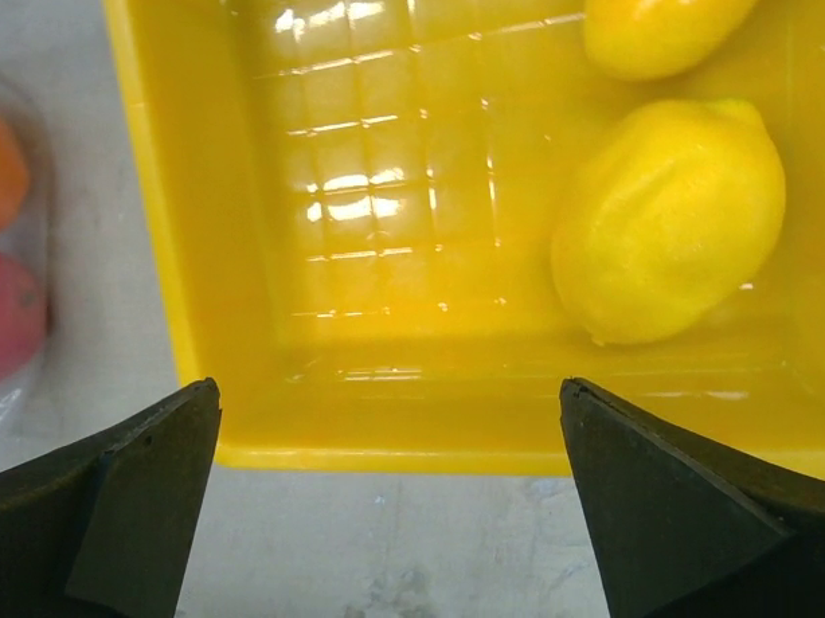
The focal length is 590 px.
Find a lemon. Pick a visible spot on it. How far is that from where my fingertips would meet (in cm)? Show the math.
Where the fingertips would meet: pixel (389, 407), depth ≈ 14.8 cm
Lemon: pixel (672, 214), depth ≈ 16.9 cm
Forward = object depth − fingertip depth = 16.9 − 14.8 = 2.1 cm
Right of the fingertips ≈ 8.2 cm
Down from the fingertips ≈ -5.2 cm
Total distance = √(forward² + right² + down²) = √(2.1² + 8.2² + (-5.2)²) = 9.9 cm
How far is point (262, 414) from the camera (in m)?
0.257
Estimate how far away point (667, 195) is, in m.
0.169
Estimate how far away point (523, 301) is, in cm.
24.7
